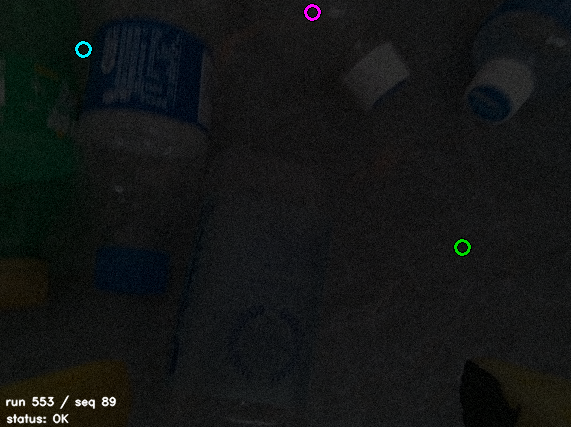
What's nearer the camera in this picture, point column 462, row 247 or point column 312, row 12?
point column 312, row 12
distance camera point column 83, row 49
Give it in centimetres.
22.0
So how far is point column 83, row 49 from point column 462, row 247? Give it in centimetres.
23.4
